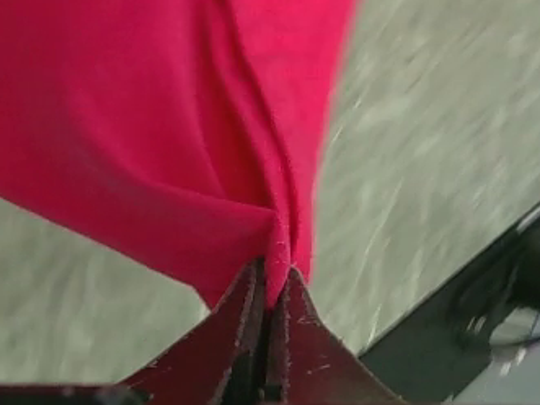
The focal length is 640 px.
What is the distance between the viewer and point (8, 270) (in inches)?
11.80

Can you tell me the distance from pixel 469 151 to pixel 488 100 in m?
0.05

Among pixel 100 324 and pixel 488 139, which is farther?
pixel 488 139

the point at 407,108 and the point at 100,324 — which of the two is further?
the point at 407,108

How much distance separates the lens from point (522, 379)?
688 millimetres

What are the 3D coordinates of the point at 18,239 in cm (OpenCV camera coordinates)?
(-11.6, 1.7, 30.0)

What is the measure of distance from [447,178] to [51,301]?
1.081 ft

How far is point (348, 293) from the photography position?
463 mm

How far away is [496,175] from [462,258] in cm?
8.2

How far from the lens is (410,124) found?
0.47 meters

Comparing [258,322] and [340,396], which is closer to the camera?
[340,396]

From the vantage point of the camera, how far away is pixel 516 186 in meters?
0.59

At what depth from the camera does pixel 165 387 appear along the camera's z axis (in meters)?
0.08

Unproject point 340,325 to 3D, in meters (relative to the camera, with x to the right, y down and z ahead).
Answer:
(0.052, 0.090, 0.465)

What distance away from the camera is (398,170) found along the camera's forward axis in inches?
18.60

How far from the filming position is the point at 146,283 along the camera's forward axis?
0.35m

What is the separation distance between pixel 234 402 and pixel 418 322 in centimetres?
47.9
